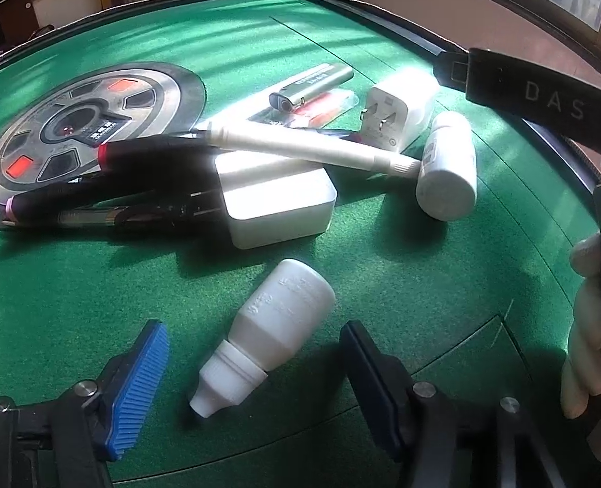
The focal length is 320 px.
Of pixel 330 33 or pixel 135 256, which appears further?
pixel 330 33

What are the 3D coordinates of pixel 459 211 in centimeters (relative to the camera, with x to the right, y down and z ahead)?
(8.6, -1.7, 15.5)

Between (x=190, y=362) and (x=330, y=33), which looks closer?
(x=190, y=362)

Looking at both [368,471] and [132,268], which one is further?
[132,268]

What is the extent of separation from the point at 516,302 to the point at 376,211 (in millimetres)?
97

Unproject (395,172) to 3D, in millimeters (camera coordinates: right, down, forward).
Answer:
(55, -40, 173)

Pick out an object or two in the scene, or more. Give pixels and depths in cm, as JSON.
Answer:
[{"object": "white plug adapter", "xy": [395, 108], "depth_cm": 16.4}, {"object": "white pill bottle", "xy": [447, 168], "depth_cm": 14.5}, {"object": "white pen", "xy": [300, 145], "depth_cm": 13.9}, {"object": "round grey panel", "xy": [88, 134], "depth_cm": 19.2}, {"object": "white box", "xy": [276, 207], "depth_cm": 13.4}, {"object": "small white dropper bottle", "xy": [271, 325], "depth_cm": 10.5}]

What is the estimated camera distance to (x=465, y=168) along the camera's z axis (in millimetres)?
147

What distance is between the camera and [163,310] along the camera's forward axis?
126 millimetres

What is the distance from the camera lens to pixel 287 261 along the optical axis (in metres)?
0.117

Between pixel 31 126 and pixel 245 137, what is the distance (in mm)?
244

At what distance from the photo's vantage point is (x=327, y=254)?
15.1 cm

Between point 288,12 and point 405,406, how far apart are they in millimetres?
528

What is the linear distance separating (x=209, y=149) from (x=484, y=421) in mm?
156

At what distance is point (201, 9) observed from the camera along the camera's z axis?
414 millimetres

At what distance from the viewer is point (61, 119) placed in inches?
8.03

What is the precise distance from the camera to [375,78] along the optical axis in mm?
269

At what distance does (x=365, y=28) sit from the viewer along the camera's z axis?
0.380m
